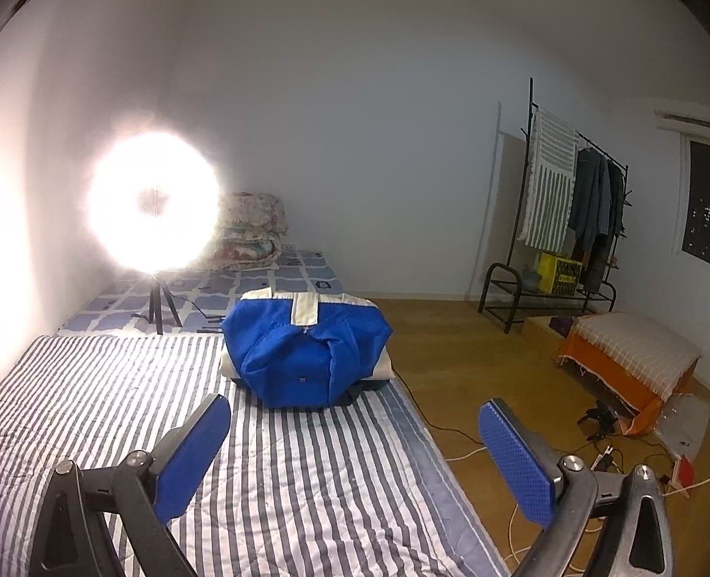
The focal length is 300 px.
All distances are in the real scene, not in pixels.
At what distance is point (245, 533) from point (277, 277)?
1.10m

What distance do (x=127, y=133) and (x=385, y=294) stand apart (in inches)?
70.93

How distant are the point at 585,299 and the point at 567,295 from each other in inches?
11.37

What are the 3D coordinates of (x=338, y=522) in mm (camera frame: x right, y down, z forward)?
(-18, 288, 284)

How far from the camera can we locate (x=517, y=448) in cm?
7.5

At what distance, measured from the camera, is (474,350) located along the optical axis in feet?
4.51

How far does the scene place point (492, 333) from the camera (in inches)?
62.62

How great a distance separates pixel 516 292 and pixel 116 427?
1796mm

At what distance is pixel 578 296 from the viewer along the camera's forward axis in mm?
1736

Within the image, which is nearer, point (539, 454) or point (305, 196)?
point (539, 454)

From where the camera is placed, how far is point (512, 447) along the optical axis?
78 mm

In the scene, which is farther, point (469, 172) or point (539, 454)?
point (469, 172)

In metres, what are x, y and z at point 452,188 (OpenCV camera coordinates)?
(0.618, -0.640, 1.745)

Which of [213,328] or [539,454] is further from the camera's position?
[213,328]

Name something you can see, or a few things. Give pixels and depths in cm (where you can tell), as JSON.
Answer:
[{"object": "clothes rack", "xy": [515, 296]}, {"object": "striped bedcover", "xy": [277, 506], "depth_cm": 29.1}, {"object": "orange-draped box", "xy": [633, 360]}]

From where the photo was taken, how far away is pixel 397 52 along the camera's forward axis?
4.492 ft

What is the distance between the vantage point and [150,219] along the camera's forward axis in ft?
1.94

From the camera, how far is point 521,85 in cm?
152.8
